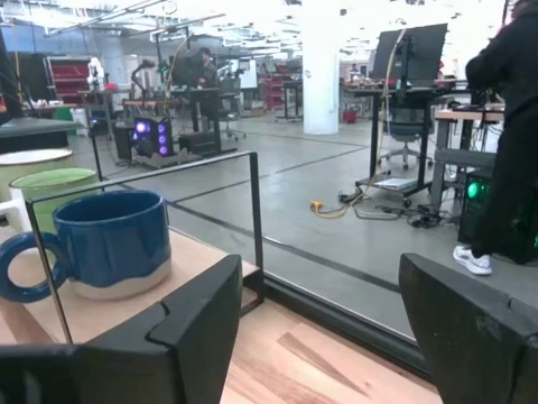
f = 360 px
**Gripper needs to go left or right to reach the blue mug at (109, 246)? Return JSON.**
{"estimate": "left"}

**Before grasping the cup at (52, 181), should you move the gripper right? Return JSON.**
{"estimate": false}

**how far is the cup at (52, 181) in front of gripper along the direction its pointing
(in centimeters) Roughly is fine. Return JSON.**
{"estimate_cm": 30}

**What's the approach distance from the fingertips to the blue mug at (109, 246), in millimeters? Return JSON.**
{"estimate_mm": 209}

